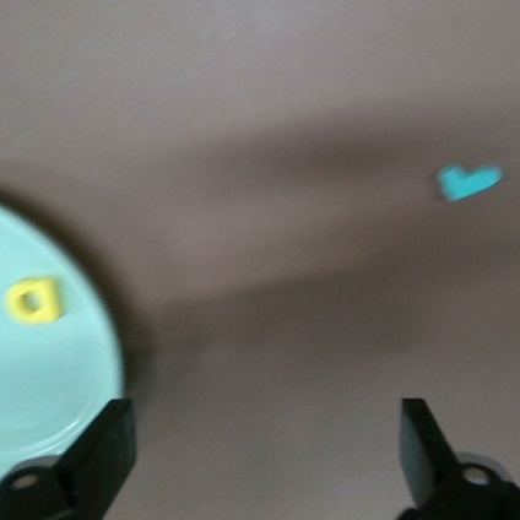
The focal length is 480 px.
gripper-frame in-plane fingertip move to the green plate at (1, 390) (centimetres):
16 left; 4 down
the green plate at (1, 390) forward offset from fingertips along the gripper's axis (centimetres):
10
